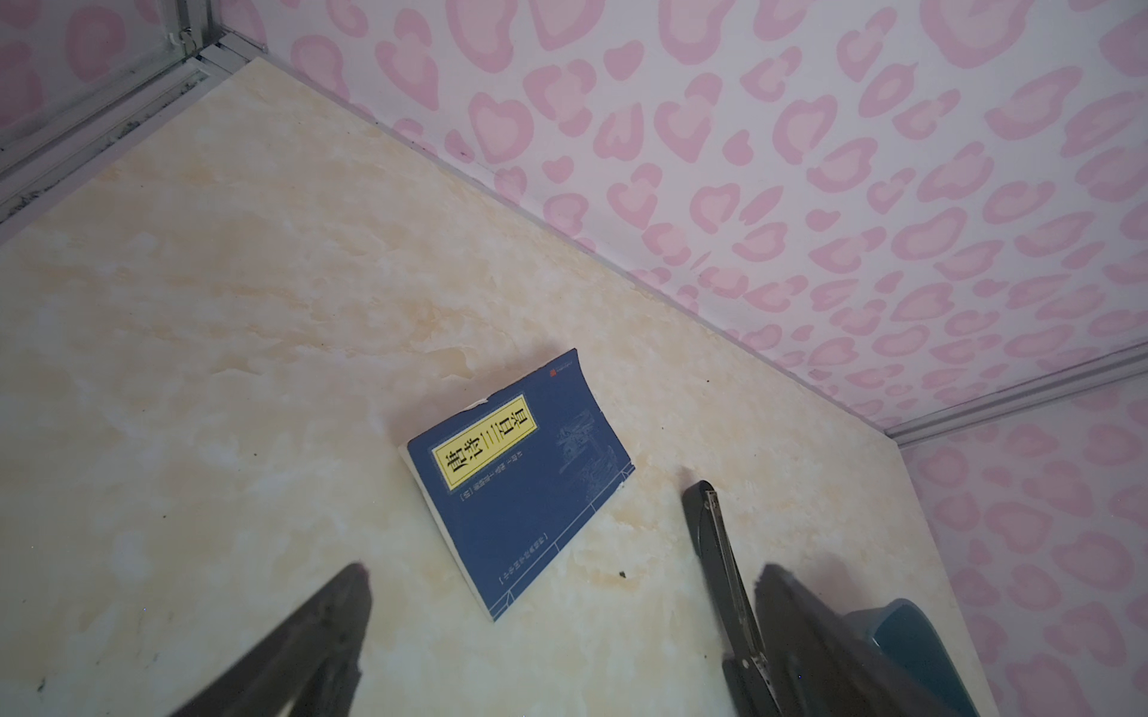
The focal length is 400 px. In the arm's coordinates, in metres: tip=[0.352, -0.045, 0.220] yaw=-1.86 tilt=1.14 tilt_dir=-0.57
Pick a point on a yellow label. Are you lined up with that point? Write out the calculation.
Yellow label: at (488, 439)
Spot straight below the gripper: (374, 628)
Error right in the picture ≈ 0.051 m
Error up in the picture ≈ 0.116 m
Picture right, in the arm's axes = (cos(yaw), sin(yaw)) = (cos(-1.86), sin(-1.86)) = (-0.285, -0.958)
Picture up, in the arm's axes = (-sin(yaw), cos(yaw)) = (0.958, -0.285)
Move = error right × picture right + error up × picture up = 0.051 × (-0.285, -0.958) + 0.116 × (0.958, -0.285) = (0.097, -0.082) m
Goal = tip + move = (0.352, -0.045) + (0.097, -0.082) = (0.449, -0.127) m
Length of the move = √(0.097² + (-0.082)²) = 0.127 m
Lined up (within 0.02 m)? 0.127 ≥ 0.02, so no
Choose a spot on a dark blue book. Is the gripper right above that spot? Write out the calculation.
Dark blue book: at (520, 466)
Spot straight below the gripper: (374, 628)
Error right in the picture ≈ 0.083 m
Error up in the picture ≈ 0.104 m
Picture right, in the arm's axes = (cos(yaw), sin(yaw)) = (cos(-1.86), sin(-1.86)) = (-0.285, -0.958)
Picture up, in the arm's axes = (-sin(yaw), cos(yaw)) = (0.958, -0.285)
Move = error right × picture right + error up × picture up = 0.083 × (-0.285, -0.958) + 0.104 × (0.958, -0.285) = (0.076, -0.109) m
Goal = tip + move = (0.352, -0.045) + (0.076, -0.109) = (0.428, -0.154) m
Length of the move = √(0.076² + (-0.109)²) = 0.133 m
Lined up (within 0.02 m)? 0.133 ≥ 0.02, so no
